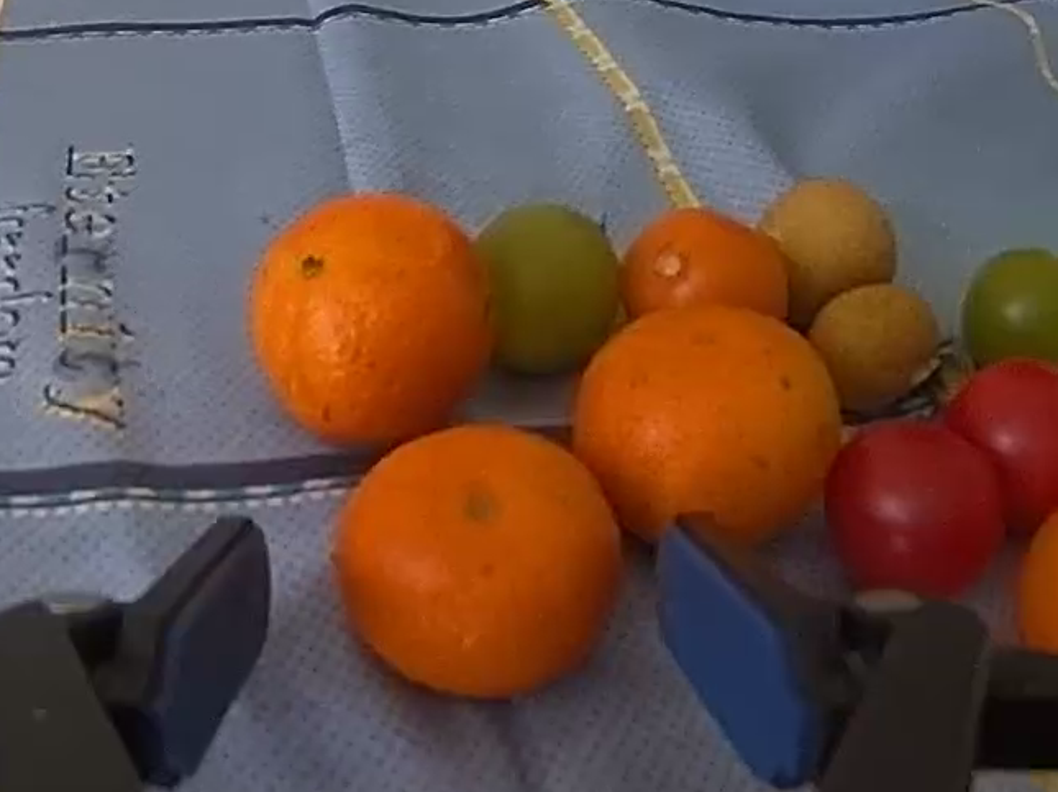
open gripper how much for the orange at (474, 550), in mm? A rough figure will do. 37 mm.
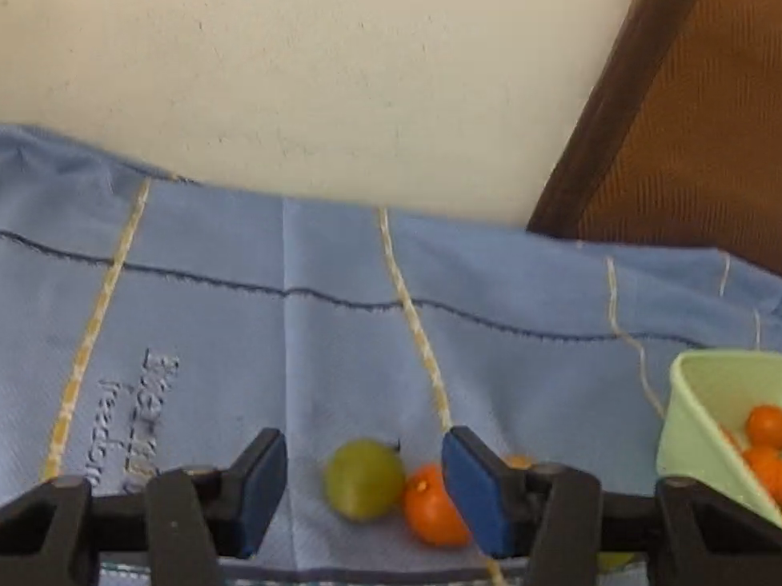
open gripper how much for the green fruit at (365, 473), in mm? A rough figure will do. 27 mm.
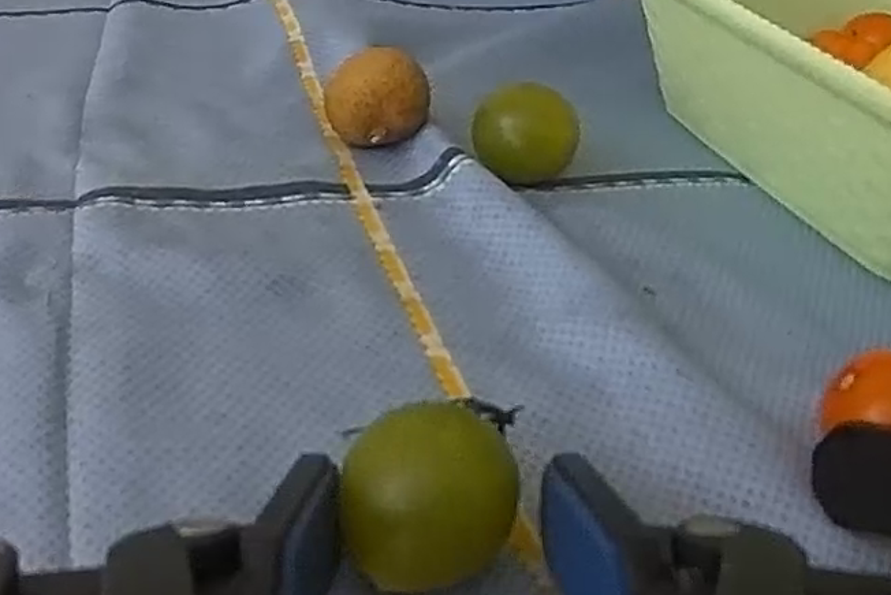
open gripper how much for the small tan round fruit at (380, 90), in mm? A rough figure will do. 28 mm.
